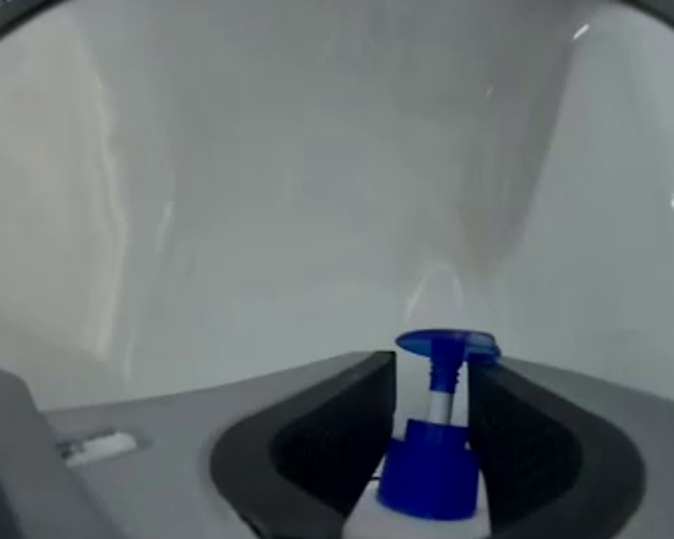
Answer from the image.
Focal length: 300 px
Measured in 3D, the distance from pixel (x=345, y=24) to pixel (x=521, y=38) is 8.1 cm.
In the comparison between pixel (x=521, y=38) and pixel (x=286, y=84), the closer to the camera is pixel (x=521, y=38).
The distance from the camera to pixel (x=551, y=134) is 9.5 cm.
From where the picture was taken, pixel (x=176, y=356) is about 18.9 cm away.
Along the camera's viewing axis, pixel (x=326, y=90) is 12.6 cm out.
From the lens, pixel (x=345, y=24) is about 10.8 cm away.
